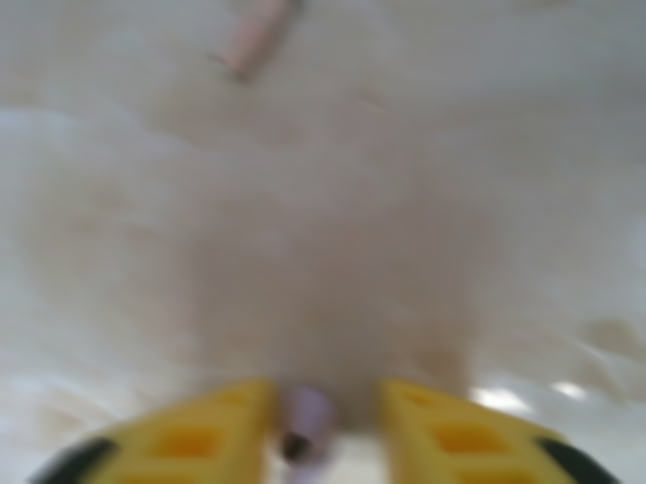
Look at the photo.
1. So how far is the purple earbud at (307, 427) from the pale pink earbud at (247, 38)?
approximately 8.0 cm
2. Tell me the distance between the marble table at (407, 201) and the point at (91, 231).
approximately 7.2 cm
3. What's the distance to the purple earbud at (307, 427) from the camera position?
approximately 8.4 cm
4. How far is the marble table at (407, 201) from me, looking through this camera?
approximately 8.4 cm
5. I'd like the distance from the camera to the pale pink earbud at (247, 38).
approximately 7.8 cm
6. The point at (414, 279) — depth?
approximately 8.7 cm
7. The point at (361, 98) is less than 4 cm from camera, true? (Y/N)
N
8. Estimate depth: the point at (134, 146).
approximately 8.7 cm
